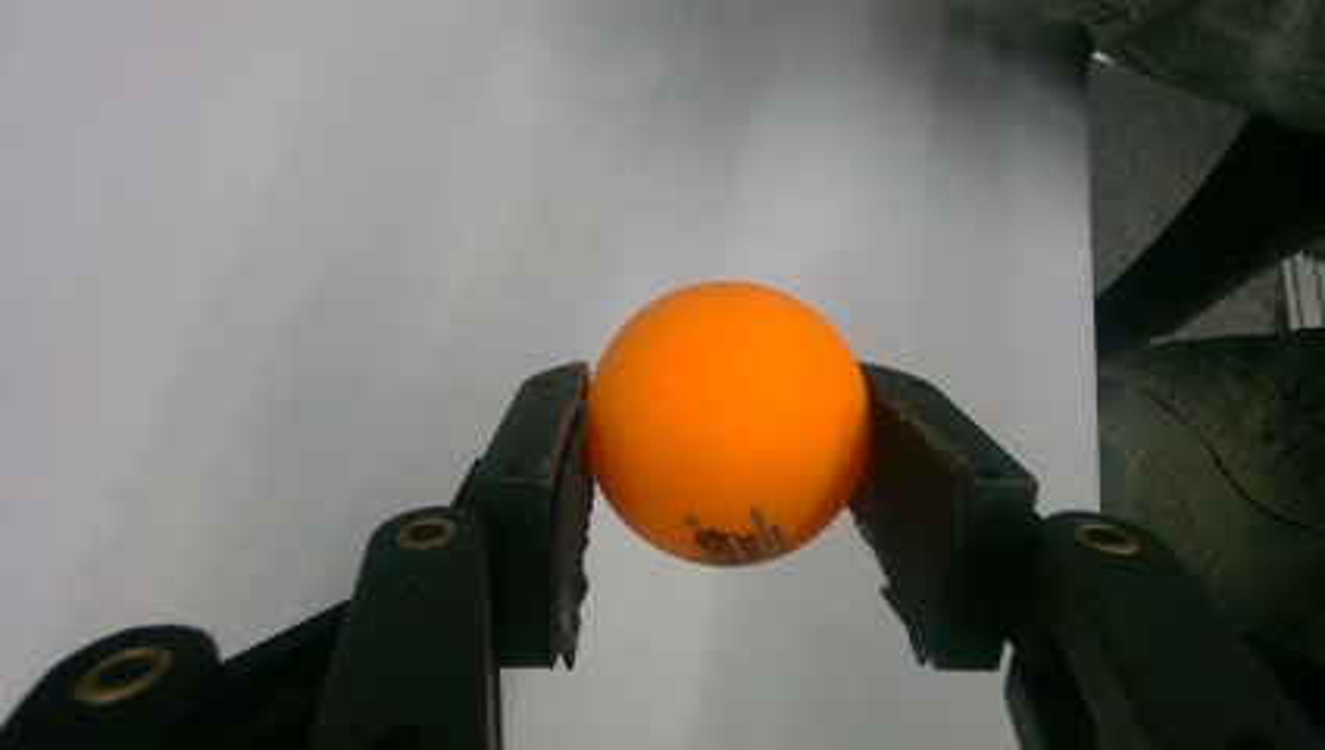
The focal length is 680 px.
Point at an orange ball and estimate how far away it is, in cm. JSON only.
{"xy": [729, 404], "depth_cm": 7.1}
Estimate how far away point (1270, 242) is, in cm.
36.9
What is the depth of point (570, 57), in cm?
28.7
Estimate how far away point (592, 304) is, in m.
0.26
